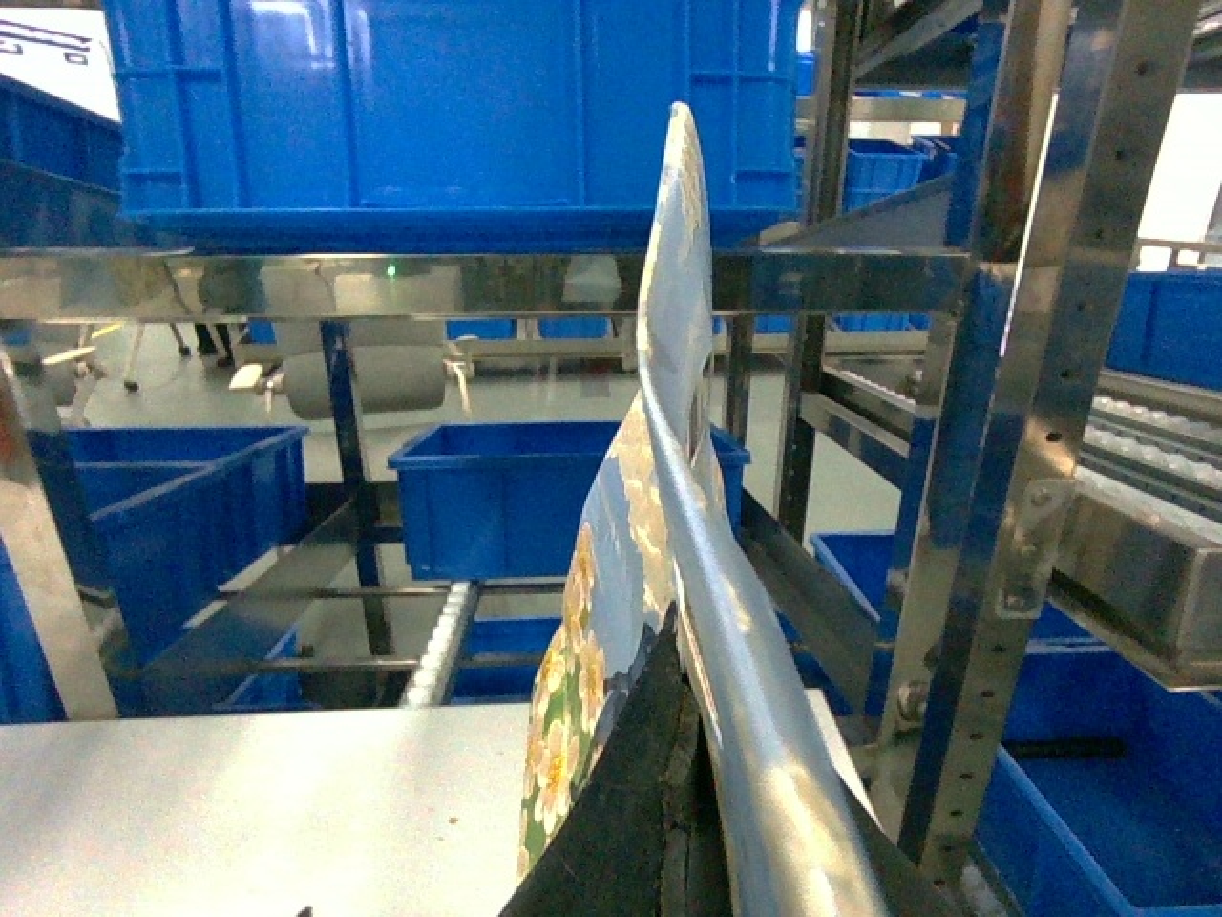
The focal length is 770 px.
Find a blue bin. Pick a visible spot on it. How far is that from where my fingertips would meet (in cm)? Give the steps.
Where the fingertips would meet: at (694, 649), depth: about 10.1 cm
Blue bin: at (346, 125), depth: about 43.7 cm
Forward = object depth - fingertip depth = 43.7 - 10.1 = 33.6 cm
Right of the fingertips: about -17.0 cm
Down from the fingertips: about -22.5 cm
Straight-line distance = sqrt(forward^2 + right^2 + down^2) = sqrt(33.6^2 + (-17.0)^2 + (-22.5)^2) = 43.9 cm
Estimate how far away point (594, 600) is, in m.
0.139
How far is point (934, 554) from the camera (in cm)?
58.6
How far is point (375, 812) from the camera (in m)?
0.506
